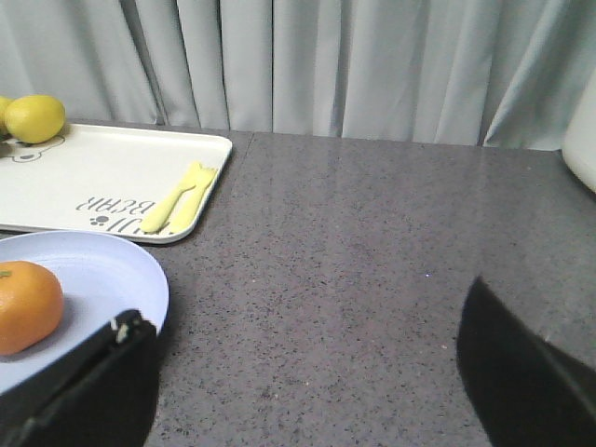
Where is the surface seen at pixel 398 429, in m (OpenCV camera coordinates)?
(0.072, 0.152, 0.323)

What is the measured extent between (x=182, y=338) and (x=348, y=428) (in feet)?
0.497

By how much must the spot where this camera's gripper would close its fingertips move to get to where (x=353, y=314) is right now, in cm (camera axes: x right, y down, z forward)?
(5.0, 5.9, 29.7)

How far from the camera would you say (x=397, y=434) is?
320mm

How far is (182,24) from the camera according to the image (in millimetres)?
670

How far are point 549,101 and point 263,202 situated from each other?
0.488m

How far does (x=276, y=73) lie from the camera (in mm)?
696

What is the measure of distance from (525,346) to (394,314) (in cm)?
33.7

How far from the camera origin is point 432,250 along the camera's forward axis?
49.8 centimetres

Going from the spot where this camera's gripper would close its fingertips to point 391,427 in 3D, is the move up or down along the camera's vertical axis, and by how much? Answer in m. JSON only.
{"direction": "down", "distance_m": 0.119}

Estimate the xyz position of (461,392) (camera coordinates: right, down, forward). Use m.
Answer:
(0.126, 0.136, 0.351)

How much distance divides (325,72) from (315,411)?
1.657ft

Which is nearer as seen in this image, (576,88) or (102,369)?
(102,369)

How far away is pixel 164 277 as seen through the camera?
1.297 ft

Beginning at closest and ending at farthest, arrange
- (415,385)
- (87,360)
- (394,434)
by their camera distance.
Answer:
(87,360), (394,434), (415,385)

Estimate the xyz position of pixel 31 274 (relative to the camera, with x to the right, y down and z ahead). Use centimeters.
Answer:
(-20.4, 4.8, 35.8)

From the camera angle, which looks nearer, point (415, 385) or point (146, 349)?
point (146, 349)

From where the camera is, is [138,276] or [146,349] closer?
[146,349]

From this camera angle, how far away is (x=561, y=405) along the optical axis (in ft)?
0.242

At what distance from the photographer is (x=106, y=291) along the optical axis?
419 mm

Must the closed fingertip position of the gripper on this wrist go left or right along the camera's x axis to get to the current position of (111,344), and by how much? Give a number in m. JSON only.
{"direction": "left", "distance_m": 0.040}

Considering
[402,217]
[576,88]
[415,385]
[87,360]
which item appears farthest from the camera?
[576,88]

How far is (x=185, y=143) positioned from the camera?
2.243 ft

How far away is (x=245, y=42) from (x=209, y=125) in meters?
0.149

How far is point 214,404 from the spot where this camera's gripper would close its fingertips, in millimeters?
249

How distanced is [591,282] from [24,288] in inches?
20.26

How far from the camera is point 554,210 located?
57.8cm
